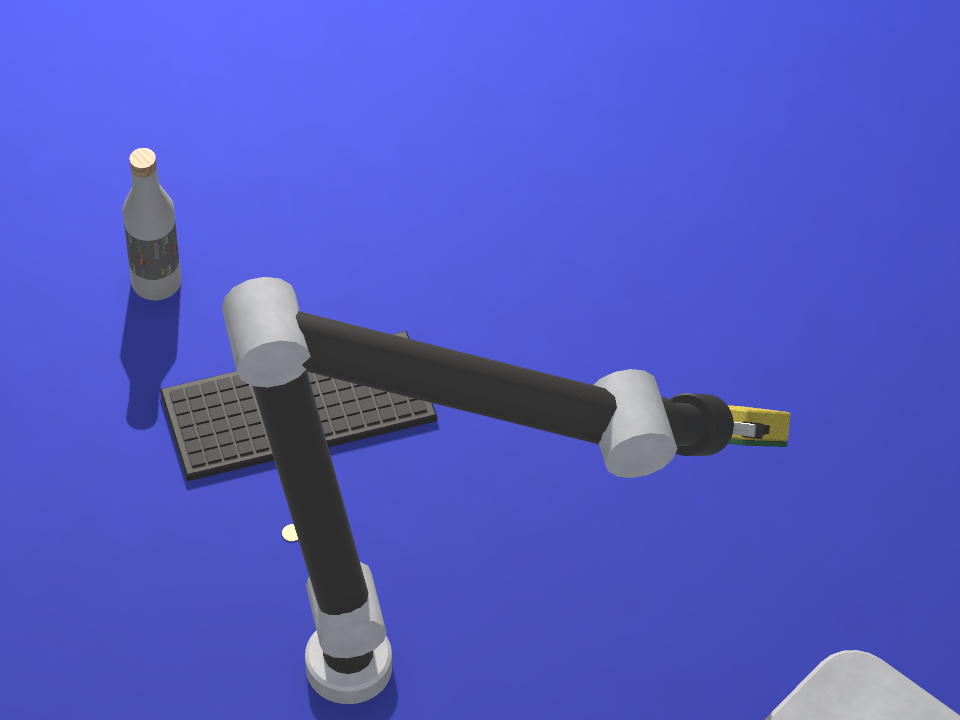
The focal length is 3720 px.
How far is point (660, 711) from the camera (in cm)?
410.9
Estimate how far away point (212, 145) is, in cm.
459.1
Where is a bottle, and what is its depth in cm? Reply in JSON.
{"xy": [150, 231], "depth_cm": 434.2}
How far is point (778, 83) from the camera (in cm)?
465.3
